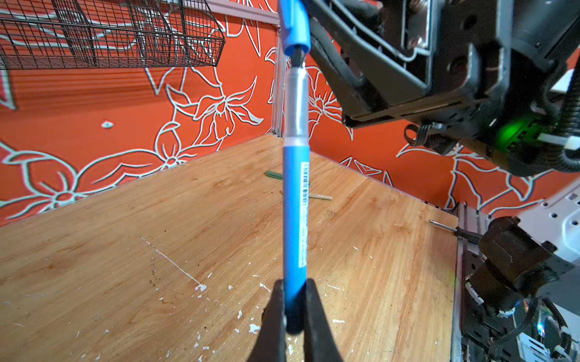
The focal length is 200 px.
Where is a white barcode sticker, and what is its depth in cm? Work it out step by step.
Pixel: (304, 166)
Edges: (302, 267), (305, 162)
Size in the image = sqrt((305 - 302)^2 + (267 - 162)^2) = 105 px
True size: about 4.1 cm
Distance = focal length * true size / size in the image = 200 * 4.1 / 105 = 7.8 cm
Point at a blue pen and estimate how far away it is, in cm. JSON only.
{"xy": [294, 29], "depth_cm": 8.8}
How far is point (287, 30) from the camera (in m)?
0.09
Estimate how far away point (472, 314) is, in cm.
34.0
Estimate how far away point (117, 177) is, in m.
0.53
